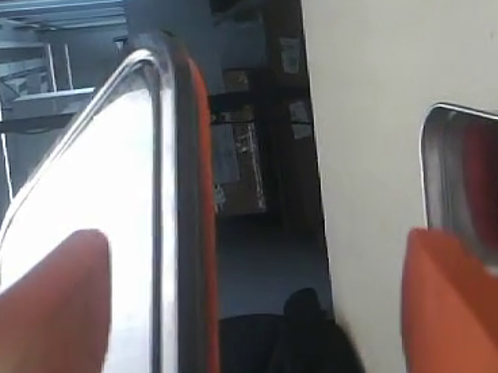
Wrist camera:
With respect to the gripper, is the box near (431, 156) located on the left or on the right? Right.
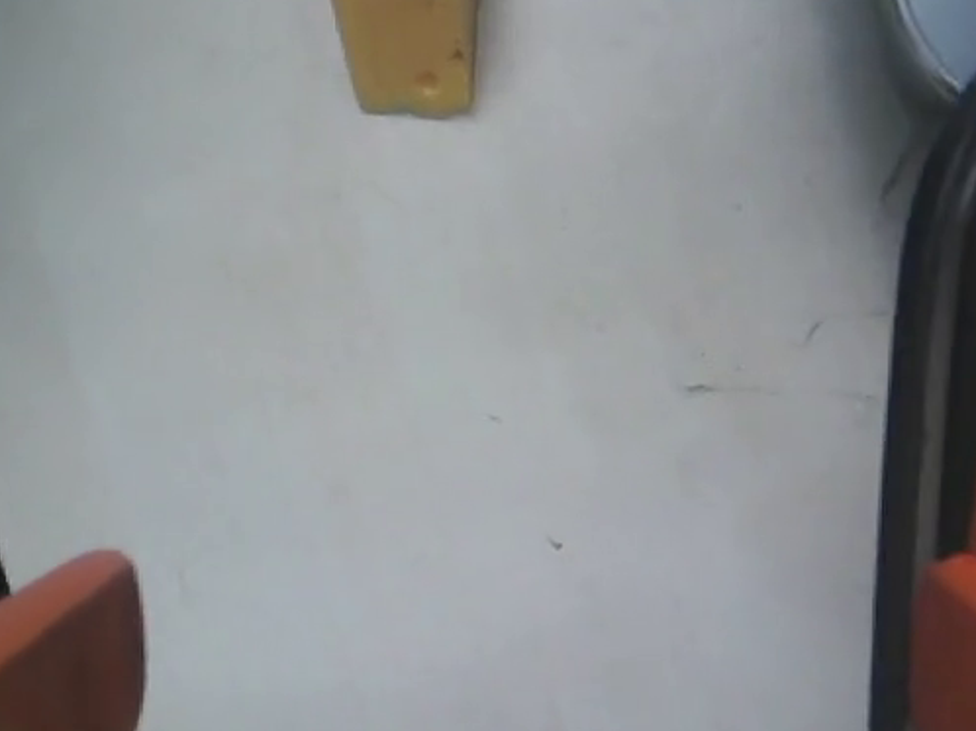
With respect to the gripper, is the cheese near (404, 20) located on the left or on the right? Left.
